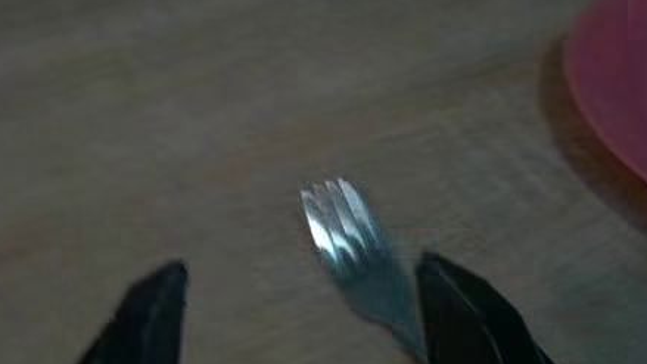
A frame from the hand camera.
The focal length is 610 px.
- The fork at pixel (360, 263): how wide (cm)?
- 2.1 cm or so.
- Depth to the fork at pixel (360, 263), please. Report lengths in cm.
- Looks like 20.3 cm.
